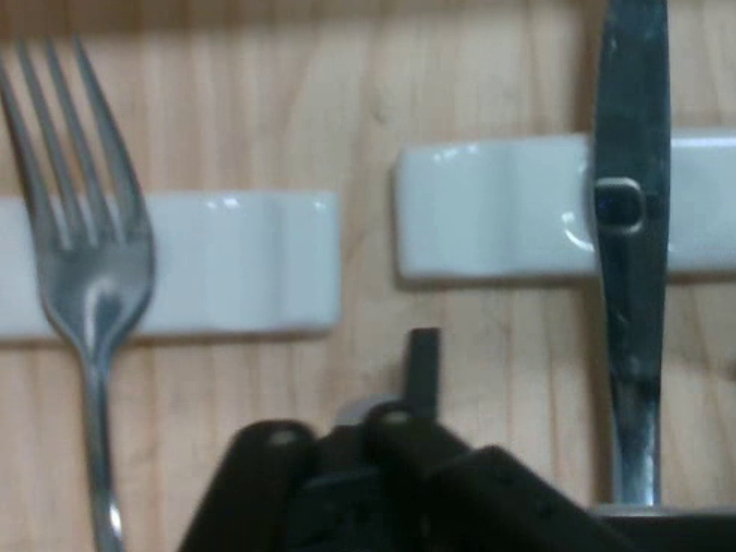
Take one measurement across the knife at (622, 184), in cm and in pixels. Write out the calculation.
Real size ≈ 1.8 cm
Edges: (594, 184), (667, 186)
Size in pixels = sqrt((667 - 594)^2 + (186 - 184)^2) = 73 px
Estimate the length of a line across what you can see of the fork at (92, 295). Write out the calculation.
Real size ≈ 2.7 cm
Edges: (44, 306), (153, 283)
Size in pixels = sqrt((153 - 44)^2 + (306 - 283)^2) = 111 px
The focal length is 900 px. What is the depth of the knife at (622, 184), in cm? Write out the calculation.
Distance from the camera = focal length * real size / size in pixels = 900 * 1.8 / 73 = 22.2 cm
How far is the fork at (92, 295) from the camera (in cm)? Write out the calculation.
Distance from the camera = focal length * real size / size in pixels = 900 * 2.7 / 111 = 21.9 cm
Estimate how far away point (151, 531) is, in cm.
22.4
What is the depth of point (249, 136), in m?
0.235
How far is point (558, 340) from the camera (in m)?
0.228
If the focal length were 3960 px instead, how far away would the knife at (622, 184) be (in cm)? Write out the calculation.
Distance from the camera = focal length * real size / size in pixels = 3960 * 1.8 / 73 = 97.6 cm
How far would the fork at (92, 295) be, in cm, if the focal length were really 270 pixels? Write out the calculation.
Distance from the camera = focal length * real size / size in pixels = 270 * 2.7 / 111 = 6.6 cm
